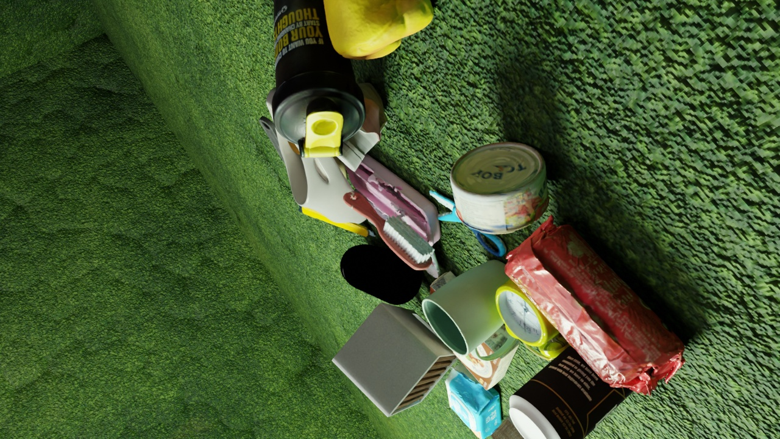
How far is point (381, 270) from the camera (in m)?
0.954
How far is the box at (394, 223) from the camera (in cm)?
84.4
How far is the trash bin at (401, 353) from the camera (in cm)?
90.7
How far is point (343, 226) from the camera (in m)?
1.036
